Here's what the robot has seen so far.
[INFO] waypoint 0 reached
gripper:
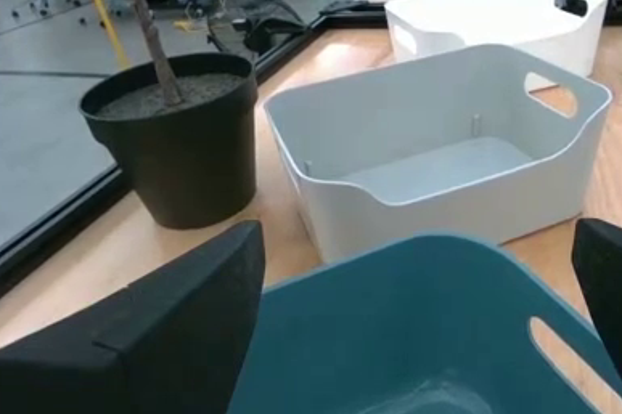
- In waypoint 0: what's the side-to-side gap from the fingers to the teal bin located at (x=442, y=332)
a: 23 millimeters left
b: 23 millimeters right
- b
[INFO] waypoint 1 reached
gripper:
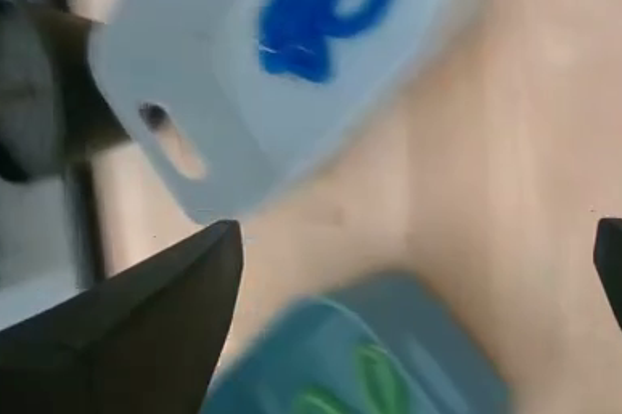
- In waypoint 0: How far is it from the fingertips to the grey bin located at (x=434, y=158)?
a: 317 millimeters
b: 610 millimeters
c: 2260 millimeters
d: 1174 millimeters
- a
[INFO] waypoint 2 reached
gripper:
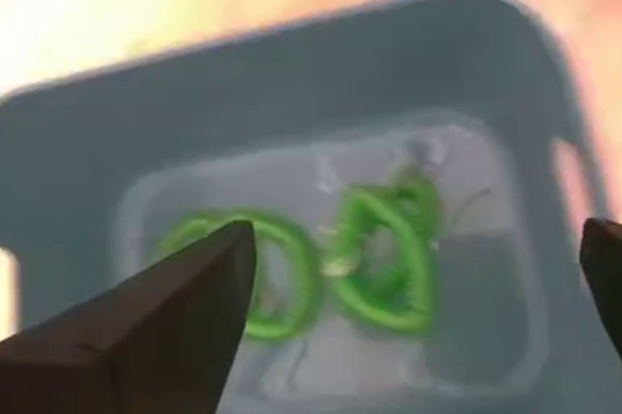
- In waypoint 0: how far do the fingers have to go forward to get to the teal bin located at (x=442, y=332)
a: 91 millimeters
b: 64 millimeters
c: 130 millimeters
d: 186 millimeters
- a
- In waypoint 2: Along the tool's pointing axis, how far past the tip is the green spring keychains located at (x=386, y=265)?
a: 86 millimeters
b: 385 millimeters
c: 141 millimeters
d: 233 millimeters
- a
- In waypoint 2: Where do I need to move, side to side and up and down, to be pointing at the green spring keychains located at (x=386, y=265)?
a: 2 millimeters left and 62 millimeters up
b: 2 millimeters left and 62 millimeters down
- b
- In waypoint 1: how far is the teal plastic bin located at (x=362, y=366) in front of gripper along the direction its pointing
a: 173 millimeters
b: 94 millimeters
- a
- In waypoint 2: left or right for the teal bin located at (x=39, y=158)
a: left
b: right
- a
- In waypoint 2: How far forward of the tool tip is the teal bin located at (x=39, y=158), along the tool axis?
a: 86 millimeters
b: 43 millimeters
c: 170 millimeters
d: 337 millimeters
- a
